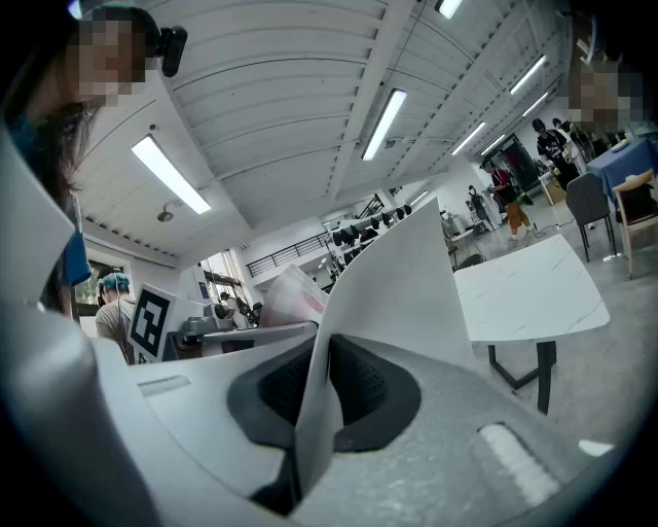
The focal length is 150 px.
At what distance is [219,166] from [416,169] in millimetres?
5004

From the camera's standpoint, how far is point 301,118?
1.482 meters

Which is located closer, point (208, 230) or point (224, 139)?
point (224, 139)

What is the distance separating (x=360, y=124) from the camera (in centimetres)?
167.8

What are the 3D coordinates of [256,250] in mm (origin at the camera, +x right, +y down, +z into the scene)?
(-2765, -290, 5539)

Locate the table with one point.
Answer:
[534, 288]

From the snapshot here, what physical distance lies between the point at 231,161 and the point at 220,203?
727mm

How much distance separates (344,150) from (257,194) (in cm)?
161.9

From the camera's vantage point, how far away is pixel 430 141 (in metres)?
2.825

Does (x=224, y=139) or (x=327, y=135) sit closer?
(x=224, y=139)

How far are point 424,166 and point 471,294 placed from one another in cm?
509.2

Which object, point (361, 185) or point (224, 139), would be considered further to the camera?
point (361, 185)

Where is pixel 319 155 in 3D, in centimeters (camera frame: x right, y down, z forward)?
(-17.0, -164.6, 223.4)

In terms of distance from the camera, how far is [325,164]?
2.483 metres

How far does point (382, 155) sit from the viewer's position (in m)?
2.883

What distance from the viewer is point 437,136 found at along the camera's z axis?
2.671 m

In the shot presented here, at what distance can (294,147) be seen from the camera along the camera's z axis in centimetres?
187.8

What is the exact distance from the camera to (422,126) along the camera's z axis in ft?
7.365
